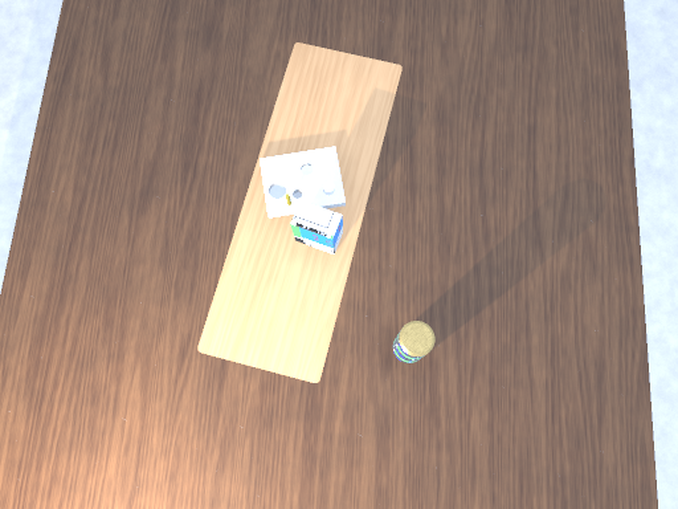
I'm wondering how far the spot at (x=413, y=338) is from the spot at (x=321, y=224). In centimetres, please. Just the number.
23.5
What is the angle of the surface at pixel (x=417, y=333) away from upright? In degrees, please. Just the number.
90
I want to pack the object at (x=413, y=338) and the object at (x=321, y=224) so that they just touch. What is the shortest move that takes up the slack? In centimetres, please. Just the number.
17.8
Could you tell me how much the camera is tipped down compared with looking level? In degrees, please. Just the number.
75
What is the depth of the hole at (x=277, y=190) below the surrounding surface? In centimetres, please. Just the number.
1.3
